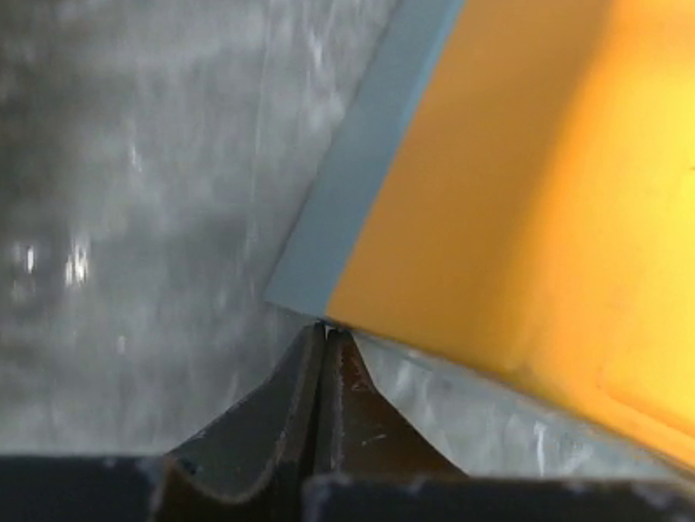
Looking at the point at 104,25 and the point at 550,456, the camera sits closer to the point at 104,25.
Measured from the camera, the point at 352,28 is 22.4 cm away.
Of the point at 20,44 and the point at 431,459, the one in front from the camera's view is the point at 431,459.
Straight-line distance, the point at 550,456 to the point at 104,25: 20.6 cm.
